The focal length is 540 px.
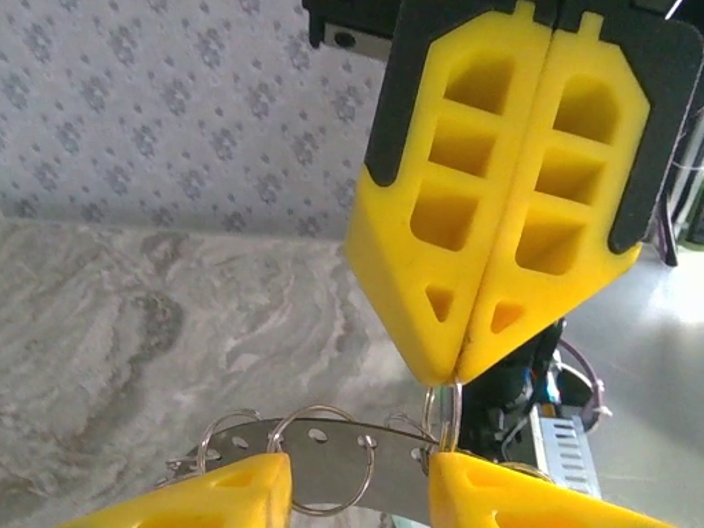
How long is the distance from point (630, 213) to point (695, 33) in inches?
1.28

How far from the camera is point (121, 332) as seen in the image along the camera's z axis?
59.0cm

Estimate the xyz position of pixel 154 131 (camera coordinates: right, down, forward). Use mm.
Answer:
(-277, -186, 762)

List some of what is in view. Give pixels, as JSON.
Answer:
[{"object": "keyring", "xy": [318, 448]}]

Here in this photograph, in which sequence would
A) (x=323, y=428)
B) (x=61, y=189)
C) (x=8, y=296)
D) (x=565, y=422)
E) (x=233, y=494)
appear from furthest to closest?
(x=61, y=189) > (x=8, y=296) > (x=565, y=422) > (x=323, y=428) > (x=233, y=494)

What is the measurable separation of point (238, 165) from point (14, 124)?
33.3 cm

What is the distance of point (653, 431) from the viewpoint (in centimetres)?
48.7

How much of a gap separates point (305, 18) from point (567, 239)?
63.4cm

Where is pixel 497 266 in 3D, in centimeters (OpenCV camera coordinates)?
(2.5, 0.0, 9.3)

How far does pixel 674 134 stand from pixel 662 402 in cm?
51.1

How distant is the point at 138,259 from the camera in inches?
27.56

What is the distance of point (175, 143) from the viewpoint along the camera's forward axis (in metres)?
0.770

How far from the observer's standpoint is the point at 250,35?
672mm

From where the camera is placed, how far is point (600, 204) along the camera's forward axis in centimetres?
9.2

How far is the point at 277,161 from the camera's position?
2.513ft

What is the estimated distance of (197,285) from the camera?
0.657 meters

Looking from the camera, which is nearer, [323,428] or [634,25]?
[634,25]

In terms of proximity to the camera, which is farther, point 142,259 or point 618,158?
point 142,259
